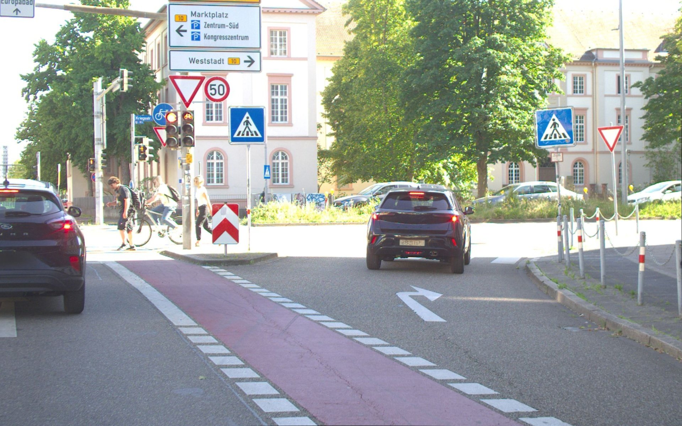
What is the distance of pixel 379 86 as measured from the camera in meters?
73.2

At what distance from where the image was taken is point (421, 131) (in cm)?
7769

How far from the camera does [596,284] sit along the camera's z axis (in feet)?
59.5

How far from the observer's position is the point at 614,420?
817 cm

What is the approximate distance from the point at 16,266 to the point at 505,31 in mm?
58447

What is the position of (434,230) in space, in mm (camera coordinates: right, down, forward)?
(1664, 370, 21142)

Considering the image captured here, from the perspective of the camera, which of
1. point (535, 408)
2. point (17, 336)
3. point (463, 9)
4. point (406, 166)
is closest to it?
point (535, 408)

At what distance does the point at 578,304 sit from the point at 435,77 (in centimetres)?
5205

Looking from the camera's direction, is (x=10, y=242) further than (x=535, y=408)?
Yes

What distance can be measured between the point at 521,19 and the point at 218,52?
45.9 meters

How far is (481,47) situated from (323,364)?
57316mm

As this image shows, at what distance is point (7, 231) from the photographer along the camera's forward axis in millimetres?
13131

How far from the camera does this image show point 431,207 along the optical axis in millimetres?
21320

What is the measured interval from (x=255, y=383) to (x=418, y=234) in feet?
38.9

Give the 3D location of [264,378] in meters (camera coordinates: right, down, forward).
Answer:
(-0.59, 1.34, 9.68)

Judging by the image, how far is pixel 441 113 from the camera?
67.5 m

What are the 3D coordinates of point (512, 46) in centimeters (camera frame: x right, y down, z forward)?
(961, -890, 6726)

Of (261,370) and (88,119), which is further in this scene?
(88,119)

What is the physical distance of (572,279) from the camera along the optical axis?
63.0ft

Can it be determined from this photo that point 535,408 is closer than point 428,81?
Yes

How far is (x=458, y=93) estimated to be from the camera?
68.4 m

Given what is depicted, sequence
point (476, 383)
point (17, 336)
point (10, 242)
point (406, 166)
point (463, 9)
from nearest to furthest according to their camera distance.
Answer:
point (476, 383), point (17, 336), point (10, 242), point (463, 9), point (406, 166)

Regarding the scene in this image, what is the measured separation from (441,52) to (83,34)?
22919mm
